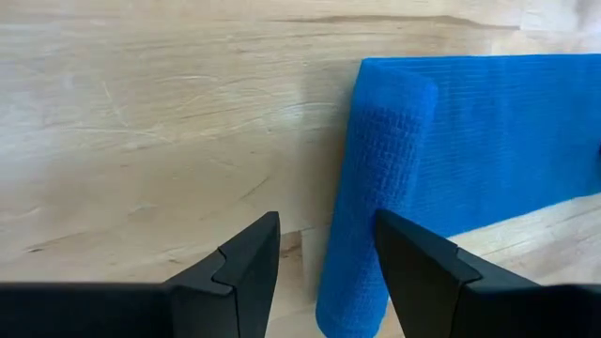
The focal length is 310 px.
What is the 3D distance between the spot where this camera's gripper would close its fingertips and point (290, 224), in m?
0.033

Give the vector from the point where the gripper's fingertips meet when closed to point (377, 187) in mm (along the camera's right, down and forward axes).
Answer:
(19, -13, 8)

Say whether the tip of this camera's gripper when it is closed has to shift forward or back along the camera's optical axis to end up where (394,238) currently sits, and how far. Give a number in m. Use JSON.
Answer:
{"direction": "back", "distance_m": 0.023}

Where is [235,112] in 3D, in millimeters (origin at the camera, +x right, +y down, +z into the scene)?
(-26, -23, 118)

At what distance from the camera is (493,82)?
0.533 feet

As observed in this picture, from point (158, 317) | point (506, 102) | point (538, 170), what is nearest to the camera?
point (158, 317)

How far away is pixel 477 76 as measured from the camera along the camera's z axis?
6.17 inches

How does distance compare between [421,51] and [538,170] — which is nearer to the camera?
[421,51]

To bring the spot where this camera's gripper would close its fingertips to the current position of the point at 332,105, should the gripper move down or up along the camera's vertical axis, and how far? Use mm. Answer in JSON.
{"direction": "up", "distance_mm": 48}

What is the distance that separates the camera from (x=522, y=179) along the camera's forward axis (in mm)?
193

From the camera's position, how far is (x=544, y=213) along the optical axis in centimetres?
21.4

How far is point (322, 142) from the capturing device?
0.444ft

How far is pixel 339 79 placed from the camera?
13.1cm

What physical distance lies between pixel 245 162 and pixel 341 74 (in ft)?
0.183

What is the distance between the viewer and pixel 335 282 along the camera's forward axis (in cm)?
13.4

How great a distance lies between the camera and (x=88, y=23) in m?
0.095

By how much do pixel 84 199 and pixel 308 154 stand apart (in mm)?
86

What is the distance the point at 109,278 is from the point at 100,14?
9.3cm

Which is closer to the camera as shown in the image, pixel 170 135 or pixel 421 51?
pixel 170 135

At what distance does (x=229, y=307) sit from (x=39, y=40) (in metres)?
0.100

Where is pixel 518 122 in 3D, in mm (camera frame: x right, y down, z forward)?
(128, -29, 178)

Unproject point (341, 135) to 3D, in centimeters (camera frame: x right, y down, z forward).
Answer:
(1.7, -1.6, 13.8)

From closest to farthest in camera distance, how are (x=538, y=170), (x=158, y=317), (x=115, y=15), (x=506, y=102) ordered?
(x=158, y=317) < (x=115, y=15) < (x=506, y=102) < (x=538, y=170)

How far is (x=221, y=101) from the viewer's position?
4.54 inches

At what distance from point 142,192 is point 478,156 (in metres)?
0.170

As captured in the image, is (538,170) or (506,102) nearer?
(506,102)

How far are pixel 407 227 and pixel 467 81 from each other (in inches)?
4.17
